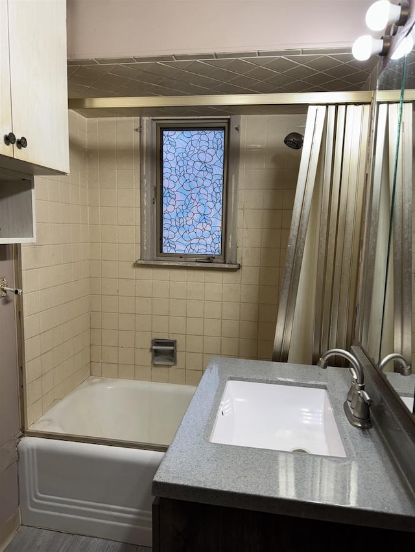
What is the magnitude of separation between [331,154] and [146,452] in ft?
5.25

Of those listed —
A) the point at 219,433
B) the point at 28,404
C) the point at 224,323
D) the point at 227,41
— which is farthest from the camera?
the point at 224,323

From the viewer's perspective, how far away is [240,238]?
235 centimetres

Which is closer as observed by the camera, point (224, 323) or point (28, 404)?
point (28, 404)

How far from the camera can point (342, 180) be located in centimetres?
157

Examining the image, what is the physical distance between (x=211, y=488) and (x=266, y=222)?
5.78 feet

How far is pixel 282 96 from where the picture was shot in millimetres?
1518

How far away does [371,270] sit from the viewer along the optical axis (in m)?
1.41

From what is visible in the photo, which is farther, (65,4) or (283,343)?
(283,343)

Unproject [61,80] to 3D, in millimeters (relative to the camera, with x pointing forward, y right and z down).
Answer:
(1276, -520, -696)

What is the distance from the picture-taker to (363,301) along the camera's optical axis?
1.50 metres

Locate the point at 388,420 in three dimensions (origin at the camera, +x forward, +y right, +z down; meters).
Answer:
(0.98, 0.49, 0.40)

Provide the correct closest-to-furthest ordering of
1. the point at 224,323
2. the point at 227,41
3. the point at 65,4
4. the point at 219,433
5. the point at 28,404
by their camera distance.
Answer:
1. the point at 219,433
2. the point at 65,4
3. the point at 227,41
4. the point at 28,404
5. the point at 224,323

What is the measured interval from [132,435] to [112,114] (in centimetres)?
207

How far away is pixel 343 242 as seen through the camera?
160 cm

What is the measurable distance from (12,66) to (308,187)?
119 centimetres

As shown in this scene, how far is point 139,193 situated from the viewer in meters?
2.40

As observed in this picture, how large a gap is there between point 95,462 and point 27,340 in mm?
698

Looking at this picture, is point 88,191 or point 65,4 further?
point 88,191

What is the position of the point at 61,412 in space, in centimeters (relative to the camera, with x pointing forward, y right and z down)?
(207, -84, 79)

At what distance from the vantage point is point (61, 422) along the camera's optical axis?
2.01 metres

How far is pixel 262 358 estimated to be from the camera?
2383mm

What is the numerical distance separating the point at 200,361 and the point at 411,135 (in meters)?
1.86
